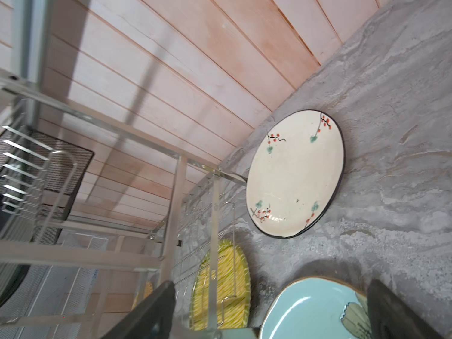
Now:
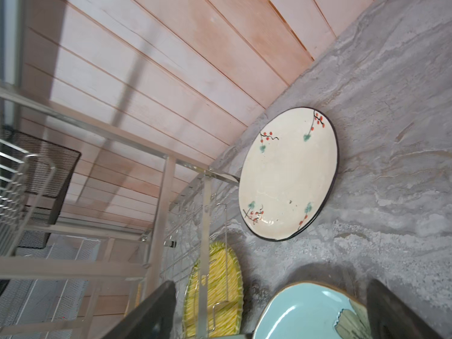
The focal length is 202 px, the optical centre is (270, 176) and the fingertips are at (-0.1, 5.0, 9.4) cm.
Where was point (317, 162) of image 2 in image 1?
[324, 163]
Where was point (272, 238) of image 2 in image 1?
[280, 235]
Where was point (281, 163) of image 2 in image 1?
[288, 164]
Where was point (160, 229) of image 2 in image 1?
[174, 223]
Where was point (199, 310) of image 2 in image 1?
[209, 305]
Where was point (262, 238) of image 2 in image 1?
[270, 235]
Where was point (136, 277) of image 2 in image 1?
[151, 268]
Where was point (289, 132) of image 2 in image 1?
[296, 134]
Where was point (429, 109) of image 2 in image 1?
[433, 111]
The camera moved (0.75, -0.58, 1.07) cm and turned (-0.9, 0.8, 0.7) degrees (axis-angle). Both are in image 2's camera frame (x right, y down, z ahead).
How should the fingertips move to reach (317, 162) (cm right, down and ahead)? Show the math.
Match in image 1: (324, 163)
Lens distortion: small
With the camera's turn undone = (324, 163) rotated by (0.9, -0.8, -0.7) degrees = (321, 159)
Parallax in x = 321 − 317 = 4 px, too small to triangulate
Estimated depth ≈ 27.6 cm
Right of the camera ≈ 6.5 cm
Down from the camera ≈ -1.7 cm
Offset = (right, down, depth) − fingertips = (6.5, -1.7, 27.6) − (-0.1, 5.0, 9.4) = (6.6, -6.7, 18.2) cm
Between the fingers? no
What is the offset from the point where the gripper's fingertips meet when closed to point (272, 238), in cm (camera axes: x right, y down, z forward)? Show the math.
Match in image 1: (280, 235)
Lens distortion: small
With the camera's turn undone = (280, 235) rotated by (0.9, -0.8, -0.7) degrees = (278, 231)
Parallax in y = 231 − 238 = -7 px, too small to triangulate
Estimated depth ≈ 28.3 cm
Right of the camera ≈ 0.4 cm
Down from the camera ≈ 8.1 cm
Offset = (right, down, depth) − fingertips = (0.4, 8.1, 28.3) − (-0.1, 5.0, 9.4) = (0.5, 3.1, 18.9) cm
Between the fingers? no
